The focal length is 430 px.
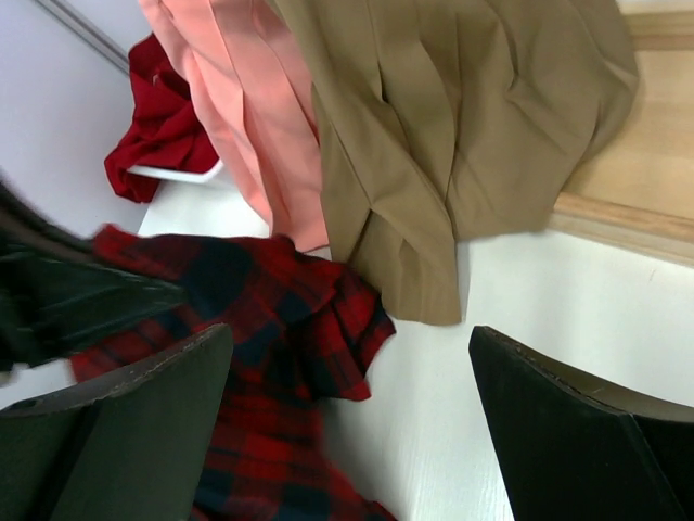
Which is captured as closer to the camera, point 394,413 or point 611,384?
point 611,384

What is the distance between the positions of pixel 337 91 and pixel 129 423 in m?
0.314

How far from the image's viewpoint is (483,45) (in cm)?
40.9

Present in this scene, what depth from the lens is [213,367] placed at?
0.401ft

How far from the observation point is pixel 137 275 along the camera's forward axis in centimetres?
24.8

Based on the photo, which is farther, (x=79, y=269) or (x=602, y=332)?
(x=602, y=332)

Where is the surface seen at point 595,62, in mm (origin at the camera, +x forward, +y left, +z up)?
(394, -231, 189)

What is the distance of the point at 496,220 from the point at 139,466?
39.4 cm

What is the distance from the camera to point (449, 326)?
441 mm

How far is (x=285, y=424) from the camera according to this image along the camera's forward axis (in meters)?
0.398

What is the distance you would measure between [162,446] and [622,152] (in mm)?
467

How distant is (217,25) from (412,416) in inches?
16.19

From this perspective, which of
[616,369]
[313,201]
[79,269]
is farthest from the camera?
[313,201]

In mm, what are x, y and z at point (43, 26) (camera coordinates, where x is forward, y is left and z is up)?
(763, 560, 431)

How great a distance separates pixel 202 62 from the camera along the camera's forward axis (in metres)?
0.402

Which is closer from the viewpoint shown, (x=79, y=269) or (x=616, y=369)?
(x=79, y=269)

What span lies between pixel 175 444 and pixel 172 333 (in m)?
0.272

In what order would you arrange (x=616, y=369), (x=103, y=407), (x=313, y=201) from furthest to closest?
1. (x=313, y=201)
2. (x=616, y=369)
3. (x=103, y=407)

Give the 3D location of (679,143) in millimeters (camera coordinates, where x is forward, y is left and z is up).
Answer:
(392, -309, 112)

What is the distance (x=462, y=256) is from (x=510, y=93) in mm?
175

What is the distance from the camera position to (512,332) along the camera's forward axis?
41.3cm

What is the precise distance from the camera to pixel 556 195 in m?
0.387

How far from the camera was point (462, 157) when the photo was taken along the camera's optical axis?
43.8 centimetres
